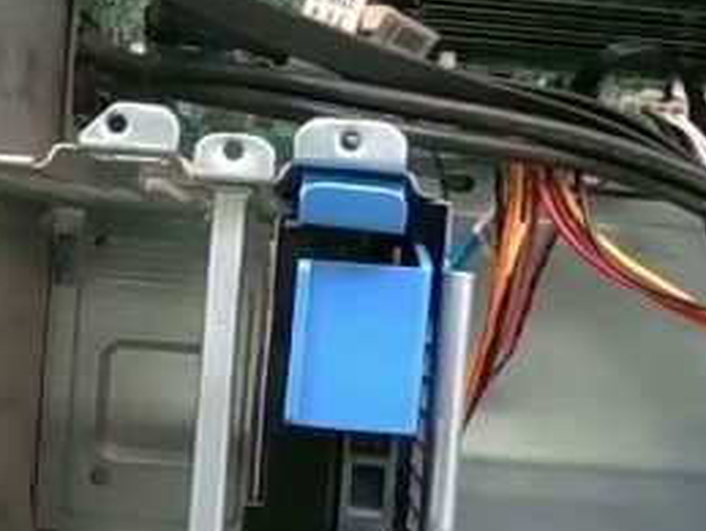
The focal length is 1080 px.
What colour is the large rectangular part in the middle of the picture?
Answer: It is bright blue.
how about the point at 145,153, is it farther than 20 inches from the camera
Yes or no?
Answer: no
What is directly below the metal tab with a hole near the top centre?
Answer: A small blue tab-like piece is directly below it.
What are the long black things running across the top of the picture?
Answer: They are thick black cables.
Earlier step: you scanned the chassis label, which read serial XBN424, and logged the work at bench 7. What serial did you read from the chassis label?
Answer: XBN424
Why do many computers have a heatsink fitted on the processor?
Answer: A heatsink draws heat away from the processor so that it doesn't overheat.
